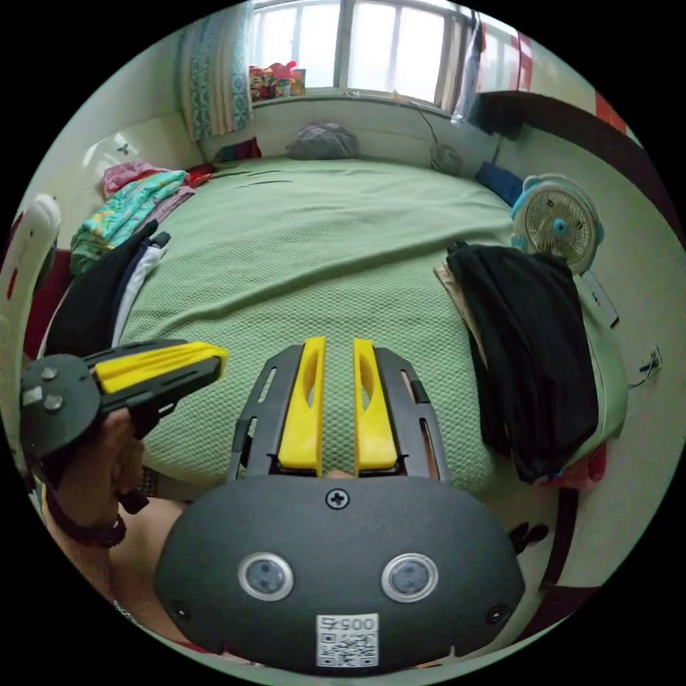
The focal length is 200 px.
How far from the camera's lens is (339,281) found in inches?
10.97

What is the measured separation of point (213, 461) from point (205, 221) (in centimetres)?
55.4

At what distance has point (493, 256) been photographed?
0.757ft

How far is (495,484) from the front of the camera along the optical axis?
15.9 cm

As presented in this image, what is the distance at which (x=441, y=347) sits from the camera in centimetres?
23.3

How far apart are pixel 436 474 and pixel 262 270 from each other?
0.331 meters

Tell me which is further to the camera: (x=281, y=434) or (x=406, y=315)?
(x=406, y=315)

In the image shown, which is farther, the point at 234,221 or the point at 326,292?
the point at 234,221

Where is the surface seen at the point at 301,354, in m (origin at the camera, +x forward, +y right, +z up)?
(0.101, -0.023, -0.004)

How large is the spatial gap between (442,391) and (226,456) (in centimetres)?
24.4

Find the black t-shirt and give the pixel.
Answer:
(532, 357)

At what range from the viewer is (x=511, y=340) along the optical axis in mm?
178

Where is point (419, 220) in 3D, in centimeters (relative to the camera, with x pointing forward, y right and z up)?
(38.8, 17.2, 29.1)

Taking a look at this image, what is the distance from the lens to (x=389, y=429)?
69mm

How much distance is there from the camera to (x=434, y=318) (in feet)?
0.825

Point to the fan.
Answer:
(557, 223)

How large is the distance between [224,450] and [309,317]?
0.186 metres

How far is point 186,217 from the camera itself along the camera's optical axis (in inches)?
16.94

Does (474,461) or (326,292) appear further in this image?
(326,292)
